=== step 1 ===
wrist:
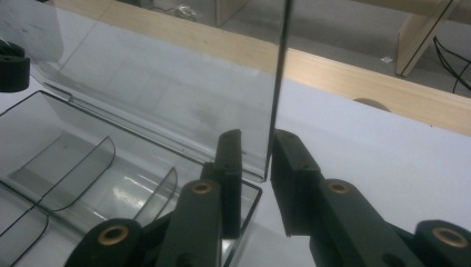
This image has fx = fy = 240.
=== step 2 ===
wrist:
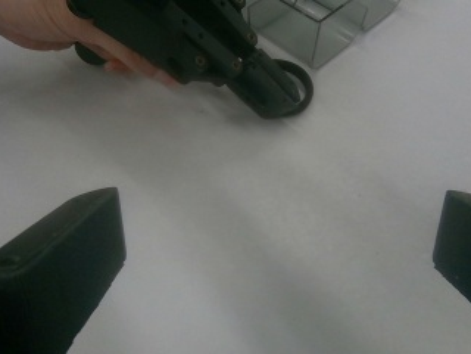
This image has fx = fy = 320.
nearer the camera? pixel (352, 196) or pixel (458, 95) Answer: pixel (352, 196)
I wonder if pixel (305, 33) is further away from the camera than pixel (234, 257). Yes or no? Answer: yes
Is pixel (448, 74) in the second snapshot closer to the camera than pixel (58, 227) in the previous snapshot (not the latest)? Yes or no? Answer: no
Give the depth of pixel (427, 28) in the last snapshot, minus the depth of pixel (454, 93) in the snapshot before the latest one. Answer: -1071 millimeters
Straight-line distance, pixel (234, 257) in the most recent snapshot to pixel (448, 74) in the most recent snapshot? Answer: 204 millimeters
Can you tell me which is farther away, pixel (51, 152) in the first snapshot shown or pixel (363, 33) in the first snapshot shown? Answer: pixel (363, 33) in the first snapshot shown
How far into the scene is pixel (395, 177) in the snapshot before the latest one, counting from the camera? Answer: 193 millimeters
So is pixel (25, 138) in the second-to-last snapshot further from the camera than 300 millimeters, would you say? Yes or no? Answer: no
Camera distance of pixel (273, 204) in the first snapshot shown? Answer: 176 millimeters
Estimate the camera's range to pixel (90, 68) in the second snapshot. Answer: 241 millimeters
